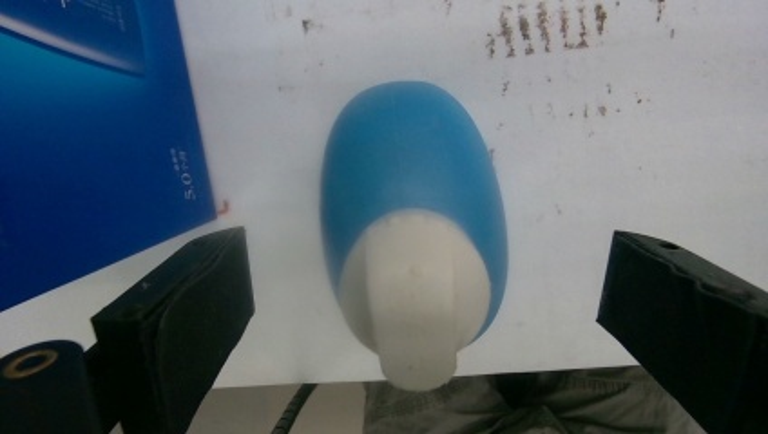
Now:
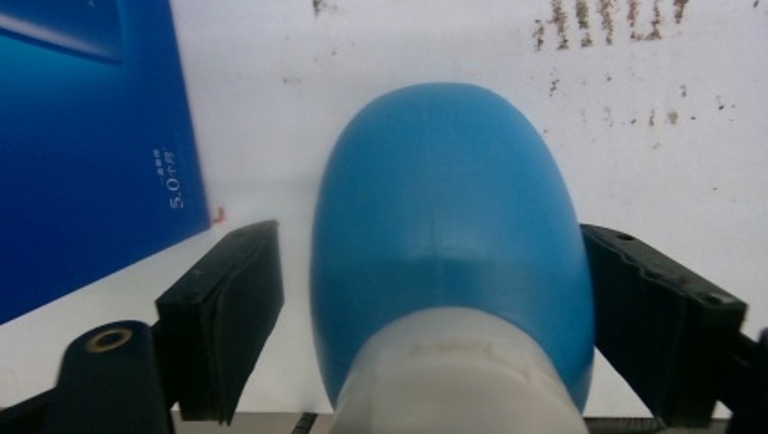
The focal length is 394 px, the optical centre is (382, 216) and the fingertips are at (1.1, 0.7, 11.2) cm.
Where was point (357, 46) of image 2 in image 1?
[341, 58]
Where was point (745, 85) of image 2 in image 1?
[656, 83]
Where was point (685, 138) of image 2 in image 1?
[613, 127]
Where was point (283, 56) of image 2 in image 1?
[278, 68]
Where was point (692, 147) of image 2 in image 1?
[619, 134]
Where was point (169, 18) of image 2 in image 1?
[179, 37]
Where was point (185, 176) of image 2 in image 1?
[195, 172]
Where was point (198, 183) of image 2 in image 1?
[205, 179]
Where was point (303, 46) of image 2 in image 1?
[295, 59]
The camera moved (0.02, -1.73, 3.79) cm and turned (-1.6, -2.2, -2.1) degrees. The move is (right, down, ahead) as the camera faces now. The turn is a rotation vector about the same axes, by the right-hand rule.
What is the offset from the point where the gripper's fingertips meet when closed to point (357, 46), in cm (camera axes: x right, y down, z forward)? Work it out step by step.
Match in image 1: (341, 58)
Lens distortion: small
Without the rotation = (341, 58) rotated by (1.6, 2.2, 2.1) degrees = (362, 44)
Disparity in x = 362 - 357 = 5 px, too small to triangulate
Depth ≈ 21.2 cm
Right of the camera = (x - centre x) · depth / focal length = (357 - 382) · 21.2 / 394 = -1.3 cm
Down from the camera = (y - centre y) · depth / focal length = (46 - 216) · 21.2 / 394 = -9.1 cm
Offset = (right, down, depth) - fingertips = (-1.3, -9.1, 21.2) - (1.1, 0.7, 11.2) = (-2.4, -9.8, 10.0) cm
Between the fingers? no
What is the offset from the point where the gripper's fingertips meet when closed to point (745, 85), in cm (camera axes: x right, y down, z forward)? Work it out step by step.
Match in image 1: (656, 83)
Lens distortion: small
Without the rotation = (656, 83) rotated by (1.6, 2.2, 2.1) degrees = (687, 77)
Disparity in x = 687 - 745 = -58 px
Pixels from centre = 687 - 382 = 305 px
Depth = (focal length · move right - pixels from centre · move ahead) / disparity = (394 · 0.02 - 305 · 3.79) / (-58) = (7.88 - 1155.95) / (-58) = -1148.07 / (-58) = 19.8 cm
Right of the camera ≈ 18.4 cm
Down from the camera ≈ -6.6 cm
Offset = (right, down, depth) - fingertips = (18.4, -6.6, 19.8) - (1.1, 0.7, 11.2) = (17.3, -7.3, 8.6) cm
Between the fingers? no
